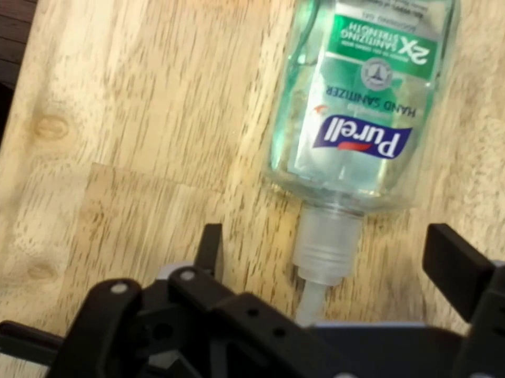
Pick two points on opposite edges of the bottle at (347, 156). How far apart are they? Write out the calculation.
Physical size ≈ 6.2 cm
Endpoints: (271, 142), (415, 169)
Size in pixels = √((415 − 271)² + (169 − 142)²) = 147 px
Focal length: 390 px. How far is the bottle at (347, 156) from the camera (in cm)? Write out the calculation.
Depth = focal length × physical size / size in pixels = 390 × 6.2 / 147 = 16.4 cm
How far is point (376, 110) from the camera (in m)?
0.153
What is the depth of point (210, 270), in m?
0.126
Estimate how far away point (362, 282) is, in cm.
19.8
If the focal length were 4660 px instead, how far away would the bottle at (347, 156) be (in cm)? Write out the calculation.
Depth = focal length × physical size / size in pixels = 4660 × 6.2 / 147 = 196.5 cm
